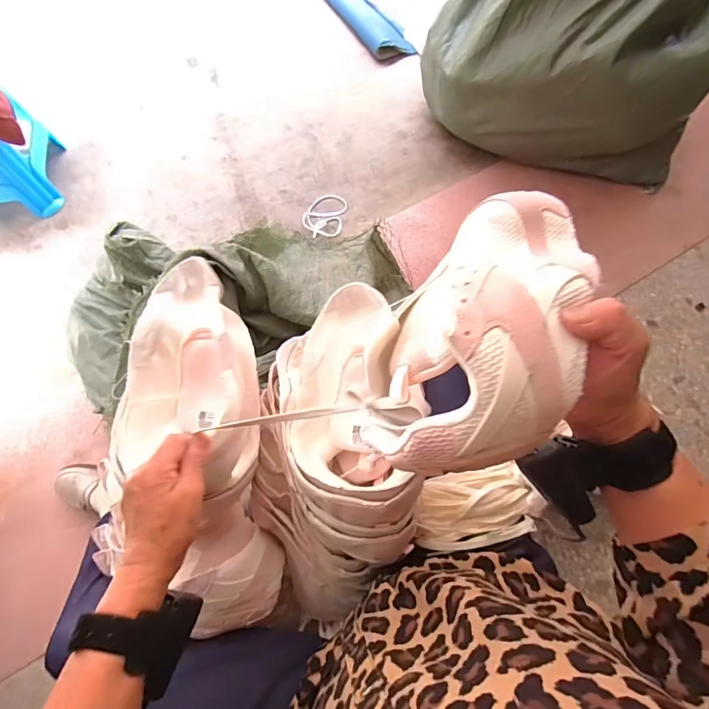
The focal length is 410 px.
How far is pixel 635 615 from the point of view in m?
0.29

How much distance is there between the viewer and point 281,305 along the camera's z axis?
2.484 feet

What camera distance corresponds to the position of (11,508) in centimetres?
86.4

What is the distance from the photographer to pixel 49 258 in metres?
1.13

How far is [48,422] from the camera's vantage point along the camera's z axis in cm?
93.1

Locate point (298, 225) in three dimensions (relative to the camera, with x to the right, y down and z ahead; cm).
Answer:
(-15.5, -36.0, 116.1)

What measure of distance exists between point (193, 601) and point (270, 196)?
109.0cm

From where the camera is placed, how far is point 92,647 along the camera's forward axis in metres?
0.28

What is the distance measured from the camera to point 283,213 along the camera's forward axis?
1.18 meters

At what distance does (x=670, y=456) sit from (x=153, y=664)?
1.318 ft

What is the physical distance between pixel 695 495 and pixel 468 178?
1.14 meters

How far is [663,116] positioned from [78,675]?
1.45 meters

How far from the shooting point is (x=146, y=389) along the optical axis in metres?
0.47

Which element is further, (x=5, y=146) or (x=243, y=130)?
(x=243, y=130)

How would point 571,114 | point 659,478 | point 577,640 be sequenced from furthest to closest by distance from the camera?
point 571,114, point 659,478, point 577,640

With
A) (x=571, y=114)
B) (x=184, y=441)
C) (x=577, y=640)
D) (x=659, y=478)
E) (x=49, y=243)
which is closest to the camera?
(x=577, y=640)

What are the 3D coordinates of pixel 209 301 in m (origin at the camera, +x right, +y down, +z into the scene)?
(-0.145, -0.053, 0.415)

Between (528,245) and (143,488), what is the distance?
0.35 m

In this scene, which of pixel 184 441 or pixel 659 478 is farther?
pixel 184 441

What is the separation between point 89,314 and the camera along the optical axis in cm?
87.2

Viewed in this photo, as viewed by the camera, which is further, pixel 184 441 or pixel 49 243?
pixel 49 243

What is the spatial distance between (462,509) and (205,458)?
0.28 m

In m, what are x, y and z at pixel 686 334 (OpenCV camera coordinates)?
(0.861, -0.053, 1.076)
